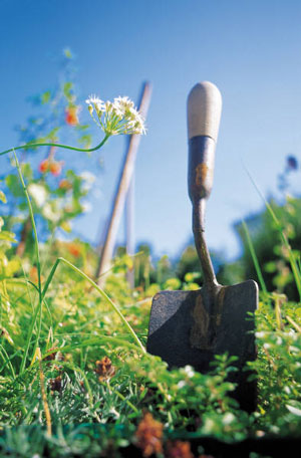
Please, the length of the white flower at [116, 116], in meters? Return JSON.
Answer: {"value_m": 0.047}
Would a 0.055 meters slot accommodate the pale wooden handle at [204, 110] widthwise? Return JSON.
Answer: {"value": true}
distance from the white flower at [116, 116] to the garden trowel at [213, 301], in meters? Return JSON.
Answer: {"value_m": 0.161}
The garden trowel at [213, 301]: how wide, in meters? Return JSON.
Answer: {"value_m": 0.076}
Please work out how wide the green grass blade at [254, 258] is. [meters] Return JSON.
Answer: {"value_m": 0.004}
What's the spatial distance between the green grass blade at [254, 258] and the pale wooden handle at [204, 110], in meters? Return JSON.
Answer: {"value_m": 0.128}
